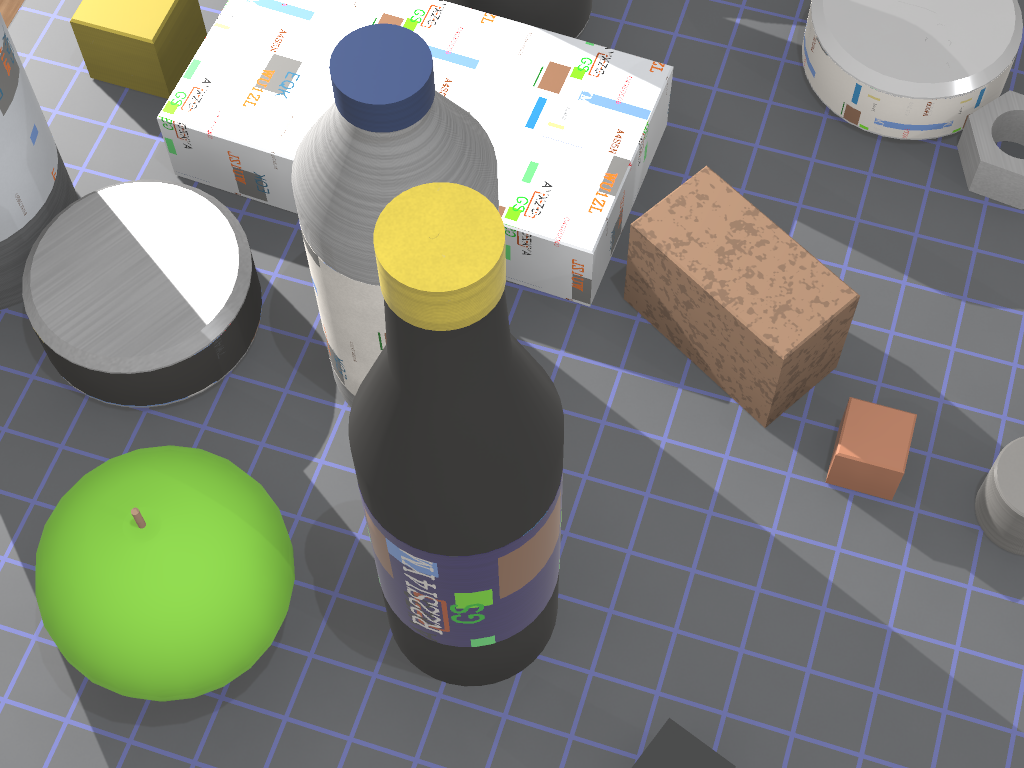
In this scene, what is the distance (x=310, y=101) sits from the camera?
631 millimetres

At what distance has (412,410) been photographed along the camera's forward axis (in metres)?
0.413

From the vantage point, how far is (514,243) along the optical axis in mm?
611

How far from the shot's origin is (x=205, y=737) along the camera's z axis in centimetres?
55.0

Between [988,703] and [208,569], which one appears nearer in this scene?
[208,569]

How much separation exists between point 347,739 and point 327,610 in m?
0.047

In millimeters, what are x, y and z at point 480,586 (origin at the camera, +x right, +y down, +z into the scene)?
(-9, 60, 478)

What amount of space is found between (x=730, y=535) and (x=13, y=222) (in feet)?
0.937

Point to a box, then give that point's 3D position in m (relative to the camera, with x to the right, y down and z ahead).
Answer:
[737,295], at (0.079, -0.031, 0.570)

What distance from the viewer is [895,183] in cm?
65.7

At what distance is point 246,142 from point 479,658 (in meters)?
0.223

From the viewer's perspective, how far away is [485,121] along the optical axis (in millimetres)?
626

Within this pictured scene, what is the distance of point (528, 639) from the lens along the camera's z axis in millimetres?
538

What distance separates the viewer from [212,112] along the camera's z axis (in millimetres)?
629

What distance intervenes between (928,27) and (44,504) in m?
0.390

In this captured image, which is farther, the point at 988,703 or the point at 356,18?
the point at 356,18

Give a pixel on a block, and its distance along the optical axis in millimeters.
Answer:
(139, 41), 651 millimeters

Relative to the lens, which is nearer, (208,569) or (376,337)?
(208,569)

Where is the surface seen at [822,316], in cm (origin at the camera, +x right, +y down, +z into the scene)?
(10.8, -2.3, 56.5)
